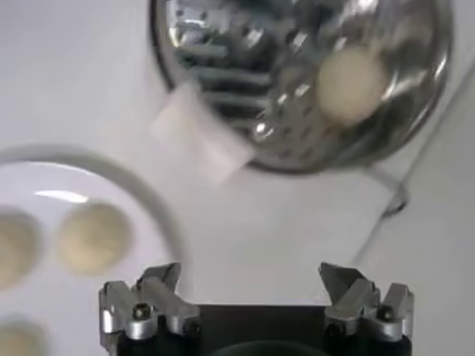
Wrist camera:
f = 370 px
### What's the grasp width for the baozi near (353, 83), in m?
0.069

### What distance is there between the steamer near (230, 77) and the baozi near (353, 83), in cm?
12.4

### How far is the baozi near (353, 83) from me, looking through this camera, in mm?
372

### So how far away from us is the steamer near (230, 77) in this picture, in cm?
36.8

